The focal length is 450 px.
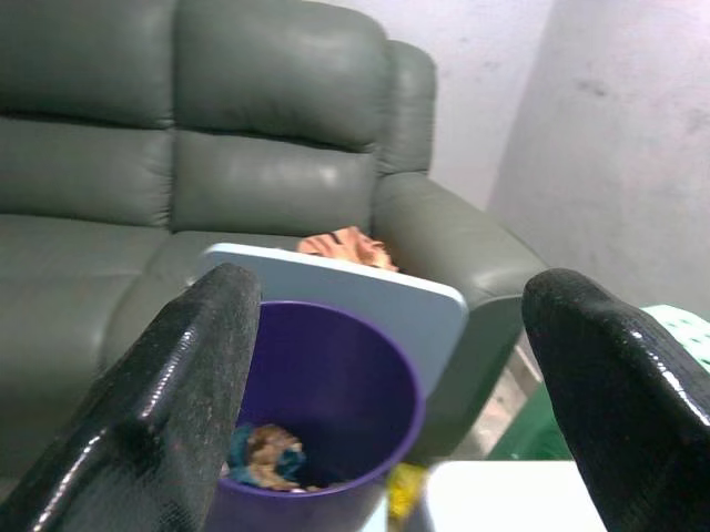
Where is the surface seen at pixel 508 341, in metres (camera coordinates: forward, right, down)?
(0.874, 0.301, 0.159)

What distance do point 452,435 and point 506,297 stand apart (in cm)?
36.5

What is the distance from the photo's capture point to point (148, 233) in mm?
1022

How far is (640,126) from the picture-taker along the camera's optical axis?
3.311ft

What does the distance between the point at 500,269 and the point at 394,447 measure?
443 millimetres

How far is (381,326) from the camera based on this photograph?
0.621 meters

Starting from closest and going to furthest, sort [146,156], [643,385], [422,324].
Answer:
[643,385]
[422,324]
[146,156]

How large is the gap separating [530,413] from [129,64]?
3.576ft

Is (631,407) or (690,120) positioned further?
(690,120)

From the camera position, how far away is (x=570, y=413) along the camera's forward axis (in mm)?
82

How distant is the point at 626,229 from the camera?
102.1cm

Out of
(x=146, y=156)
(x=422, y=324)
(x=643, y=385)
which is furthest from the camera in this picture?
(x=146, y=156)

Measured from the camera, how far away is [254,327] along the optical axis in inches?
3.96

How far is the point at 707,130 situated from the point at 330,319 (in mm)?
840

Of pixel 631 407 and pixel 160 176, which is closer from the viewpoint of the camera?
pixel 631 407

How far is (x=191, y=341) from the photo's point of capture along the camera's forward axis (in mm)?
66

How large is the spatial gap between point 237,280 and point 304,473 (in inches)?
25.42

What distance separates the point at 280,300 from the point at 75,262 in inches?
20.21

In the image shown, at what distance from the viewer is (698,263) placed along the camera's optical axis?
866mm

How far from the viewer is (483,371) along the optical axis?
0.897 m

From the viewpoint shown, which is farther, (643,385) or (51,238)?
(51,238)

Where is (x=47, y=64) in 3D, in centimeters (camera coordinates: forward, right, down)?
(96.2, -66.1, -42.2)

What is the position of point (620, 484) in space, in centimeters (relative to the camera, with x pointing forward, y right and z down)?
(6.8, 4.1, 3.4)
